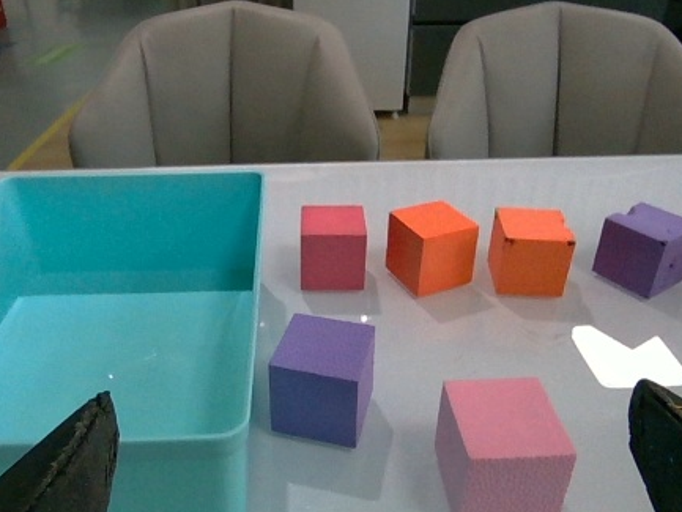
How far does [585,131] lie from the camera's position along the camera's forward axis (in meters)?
1.06

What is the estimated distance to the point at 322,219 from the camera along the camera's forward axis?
570mm

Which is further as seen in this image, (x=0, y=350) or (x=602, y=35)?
(x=602, y=35)

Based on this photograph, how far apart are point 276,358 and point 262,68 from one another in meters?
0.72

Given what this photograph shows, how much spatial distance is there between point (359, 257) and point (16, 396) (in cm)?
29.9

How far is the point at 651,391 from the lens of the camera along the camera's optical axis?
0.10 metres

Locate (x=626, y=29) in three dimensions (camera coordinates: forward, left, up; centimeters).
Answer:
(105.3, -46.4, 37.1)

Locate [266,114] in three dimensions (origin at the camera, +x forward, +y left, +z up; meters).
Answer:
(1.024, 0.122, 0.232)

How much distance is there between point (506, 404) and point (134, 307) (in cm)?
33.2

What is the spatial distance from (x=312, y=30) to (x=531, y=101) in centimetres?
37.7

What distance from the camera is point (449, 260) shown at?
0.57 m

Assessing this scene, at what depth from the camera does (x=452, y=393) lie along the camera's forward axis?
37.7 centimetres

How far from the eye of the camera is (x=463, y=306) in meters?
0.57

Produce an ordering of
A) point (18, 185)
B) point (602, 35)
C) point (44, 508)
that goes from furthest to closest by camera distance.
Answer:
point (602, 35)
point (18, 185)
point (44, 508)

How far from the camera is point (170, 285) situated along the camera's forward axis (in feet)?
1.89

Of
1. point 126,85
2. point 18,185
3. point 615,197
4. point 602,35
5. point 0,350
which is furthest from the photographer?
point 602,35

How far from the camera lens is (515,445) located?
34.3cm

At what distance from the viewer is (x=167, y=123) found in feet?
3.35

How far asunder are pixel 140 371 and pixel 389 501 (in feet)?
0.71

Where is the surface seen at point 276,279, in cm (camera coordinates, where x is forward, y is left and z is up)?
(59.8, 6.2, -2.2)

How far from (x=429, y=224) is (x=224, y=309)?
0.20 meters

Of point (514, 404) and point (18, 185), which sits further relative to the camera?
point (18, 185)

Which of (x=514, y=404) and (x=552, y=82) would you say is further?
(x=552, y=82)
